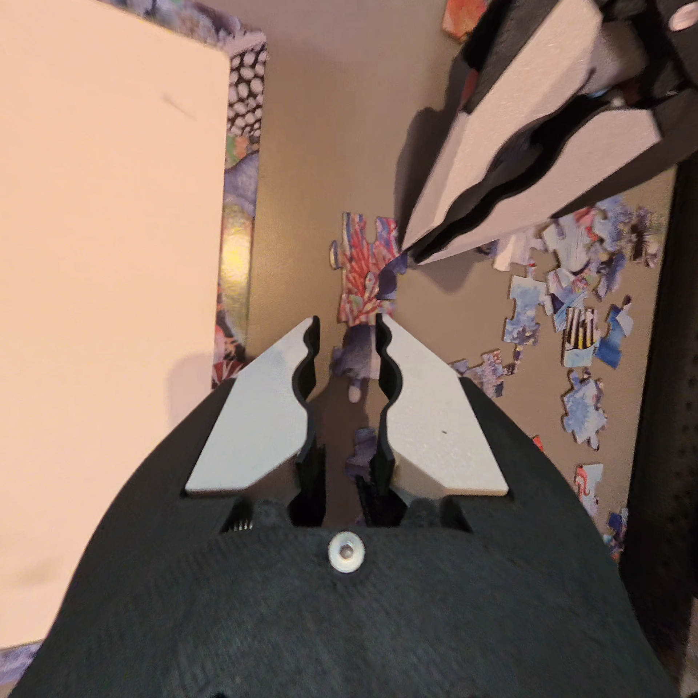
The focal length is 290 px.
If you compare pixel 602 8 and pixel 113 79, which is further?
pixel 113 79

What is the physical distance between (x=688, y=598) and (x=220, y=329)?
500mm

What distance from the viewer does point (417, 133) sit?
0.172 m

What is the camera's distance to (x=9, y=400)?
4.72 inches

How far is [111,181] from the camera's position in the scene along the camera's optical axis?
125mm

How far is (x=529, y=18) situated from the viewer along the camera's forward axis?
0.098 meters

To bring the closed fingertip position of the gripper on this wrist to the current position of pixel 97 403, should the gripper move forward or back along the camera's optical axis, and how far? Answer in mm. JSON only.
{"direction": "back", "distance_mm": 21}

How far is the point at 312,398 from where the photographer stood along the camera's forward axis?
6.50 inches

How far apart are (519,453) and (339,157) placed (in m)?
0.162

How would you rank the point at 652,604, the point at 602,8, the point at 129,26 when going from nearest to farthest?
the point at 602,8
the point at 129,26
the point at 652,604

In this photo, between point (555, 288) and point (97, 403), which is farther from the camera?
point (555, 288)

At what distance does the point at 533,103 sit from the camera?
11.2 centimetres

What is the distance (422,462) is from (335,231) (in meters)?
0.132

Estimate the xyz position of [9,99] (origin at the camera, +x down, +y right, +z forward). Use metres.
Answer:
(-0.095, -0.130, 0.112)

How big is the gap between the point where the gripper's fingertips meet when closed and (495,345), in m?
0.120

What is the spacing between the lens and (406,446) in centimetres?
7.1

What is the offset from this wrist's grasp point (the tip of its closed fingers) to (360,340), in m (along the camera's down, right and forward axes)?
(0.010, 0.007, 0.020)

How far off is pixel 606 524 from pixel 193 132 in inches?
16.78

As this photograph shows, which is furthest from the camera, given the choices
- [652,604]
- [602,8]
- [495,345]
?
[652,604]

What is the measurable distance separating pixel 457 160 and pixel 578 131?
1.76 inches

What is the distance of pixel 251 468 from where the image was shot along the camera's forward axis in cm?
6.7

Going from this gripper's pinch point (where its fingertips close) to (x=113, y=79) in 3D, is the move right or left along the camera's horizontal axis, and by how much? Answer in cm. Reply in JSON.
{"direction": "left", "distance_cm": 9.8}

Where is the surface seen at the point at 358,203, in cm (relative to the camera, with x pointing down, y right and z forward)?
(-8.2, 0.6, 16.4)

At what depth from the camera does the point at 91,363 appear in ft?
0.421

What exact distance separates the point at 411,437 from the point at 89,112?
0.177m

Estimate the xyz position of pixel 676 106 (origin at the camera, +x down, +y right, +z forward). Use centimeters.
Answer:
(-8.8, 11.9, 10.7)

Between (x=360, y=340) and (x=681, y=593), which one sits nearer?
(x=360, y=340)
